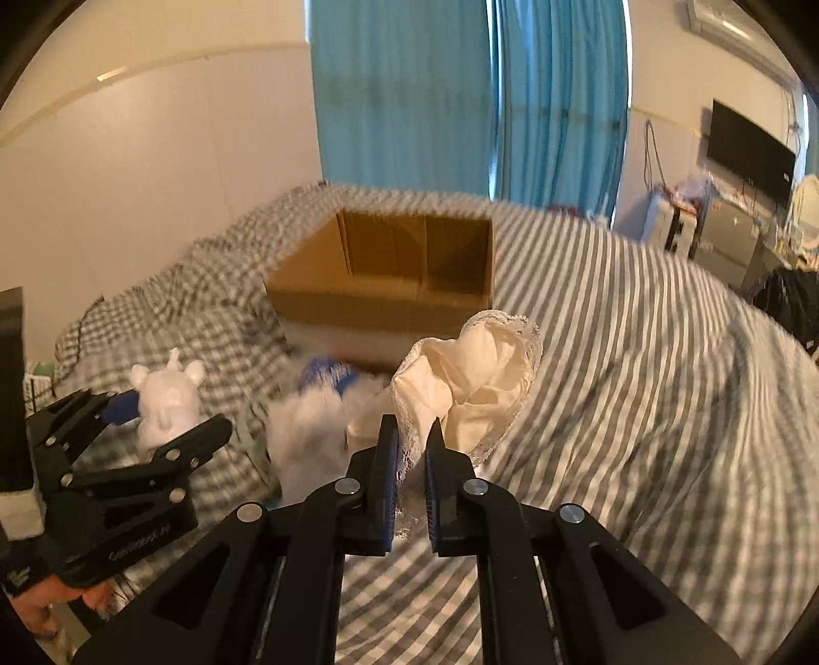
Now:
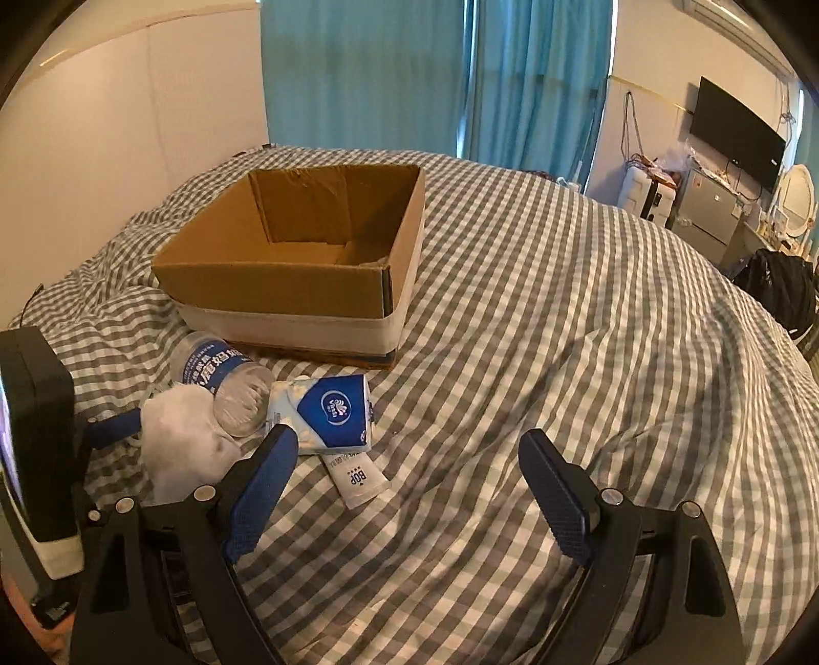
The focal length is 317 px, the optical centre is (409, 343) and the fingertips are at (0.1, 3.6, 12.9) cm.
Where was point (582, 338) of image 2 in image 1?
[621, 357]
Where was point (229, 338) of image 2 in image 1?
[332, 355]
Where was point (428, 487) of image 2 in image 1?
[514, 471]
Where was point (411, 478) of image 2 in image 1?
[500, 467]
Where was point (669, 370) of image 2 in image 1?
[690, 378]
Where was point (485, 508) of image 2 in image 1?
[559, 485]
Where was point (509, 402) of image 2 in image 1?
[570, 406]
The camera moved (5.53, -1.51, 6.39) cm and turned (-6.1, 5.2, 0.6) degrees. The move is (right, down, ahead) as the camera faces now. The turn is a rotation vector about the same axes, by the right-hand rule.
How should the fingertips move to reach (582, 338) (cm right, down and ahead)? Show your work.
Same point in image 1: (621, 357)
Lens distortion: too large to triangulate
Depth by eye ≈ 26.0 cm
Right of the camera ≈ 15.9 cm
Down from the camera ≈ -0.4 cm
From the fingertips = (right, down, depth) − fingertips = (15.9, -0.4, 26.0) − (0.1, 3.6, 12.9) = (15.8, -4.0, 13.1) cm
Between the fingers? no
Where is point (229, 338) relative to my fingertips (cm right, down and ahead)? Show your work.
Same point in image 1: (332, 355)
Lens distortion: too large to triangulate
Depth by eye ≈ 25.7 cm
Right of the camera ≈ -16.6 cm
Down from the camera ≈ -0.4 cm
From the fingertips = (right, down, depth) − fingertips = (-16.6, -0.4, 25.7) − (0.1, 3.6, 12.9) = (-16.7, -4.0, 12.8) cm
Between the fingers? no
